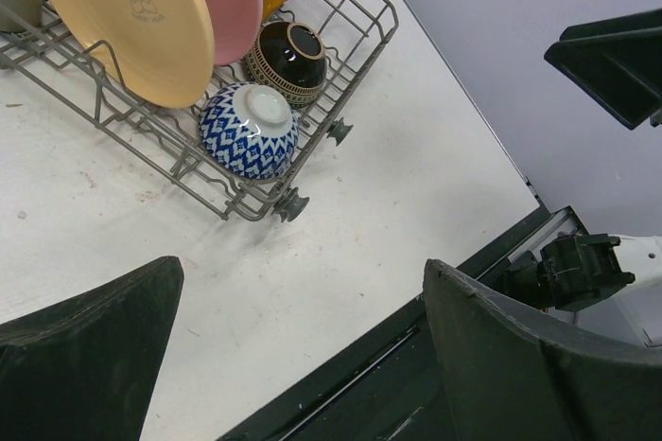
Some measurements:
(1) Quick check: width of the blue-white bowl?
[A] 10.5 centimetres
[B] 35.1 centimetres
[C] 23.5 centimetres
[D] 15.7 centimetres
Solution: [A] 10.5 centimetres
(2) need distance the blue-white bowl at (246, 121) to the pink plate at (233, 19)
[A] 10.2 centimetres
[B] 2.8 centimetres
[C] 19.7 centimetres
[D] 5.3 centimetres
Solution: [A] 10.2 centimetres
